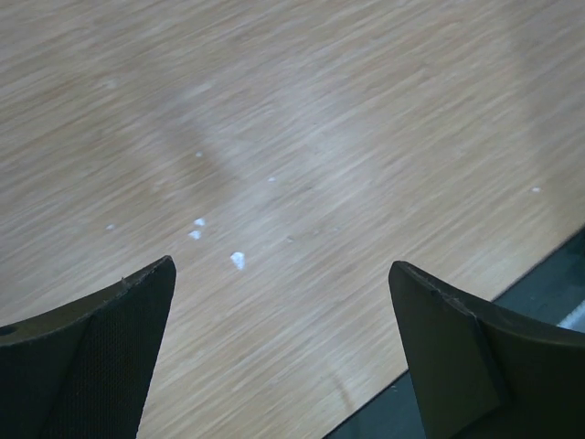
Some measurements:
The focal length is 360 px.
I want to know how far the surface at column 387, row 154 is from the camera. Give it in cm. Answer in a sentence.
The estimated depth of the surface at column 387, row 154 from the camera is 32.4 centimeters.
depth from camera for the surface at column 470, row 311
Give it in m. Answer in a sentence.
The distance between the lens and the surface at column 470, row 311 is 0.090 meters.
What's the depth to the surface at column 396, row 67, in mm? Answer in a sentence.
From the viewpoint of this photo, the surface at column 396, row 67 is 308 millimeters away.
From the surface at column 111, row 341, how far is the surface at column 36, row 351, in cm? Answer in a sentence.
The distance from the surface at column 111, row 341 to the surface at column 36, row 351 is 3.0 centimeters.
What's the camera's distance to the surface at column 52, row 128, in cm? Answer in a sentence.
The range from the camera to the surface at column 52, row 128 is 22.8 centimeters.
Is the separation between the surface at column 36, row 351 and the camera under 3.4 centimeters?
no
